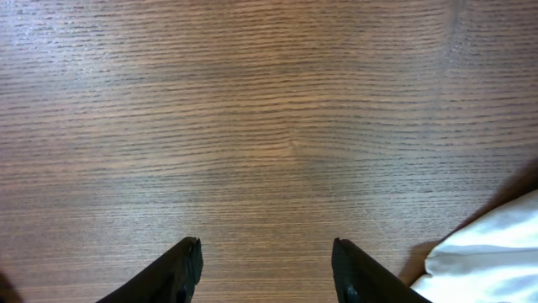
what's the side-to-side gap from the fingers to the white cloth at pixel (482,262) right by 13.5 centimeters
Find the depth of the white cloth. 16.9 centimeters
Gripper-frame vertical error to the white cloth? down by 6.3 centimeters
